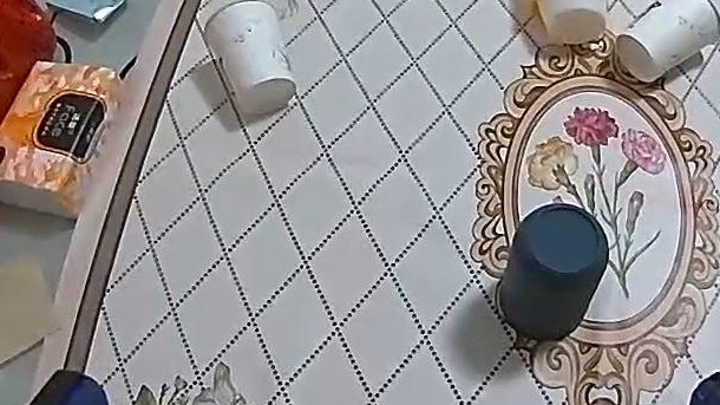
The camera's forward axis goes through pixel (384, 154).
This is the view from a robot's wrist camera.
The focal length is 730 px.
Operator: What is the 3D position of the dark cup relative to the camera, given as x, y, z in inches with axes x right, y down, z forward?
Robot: (4.0, 2.6, 17.8)
